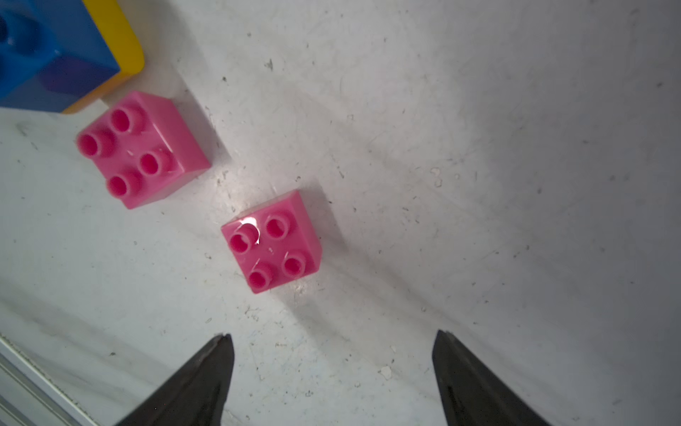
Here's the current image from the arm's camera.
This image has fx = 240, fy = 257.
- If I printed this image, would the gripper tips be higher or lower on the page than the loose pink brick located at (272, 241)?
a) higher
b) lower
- b
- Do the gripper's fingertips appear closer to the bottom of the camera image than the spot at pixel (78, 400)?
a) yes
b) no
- b
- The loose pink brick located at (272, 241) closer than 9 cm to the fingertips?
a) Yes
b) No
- a
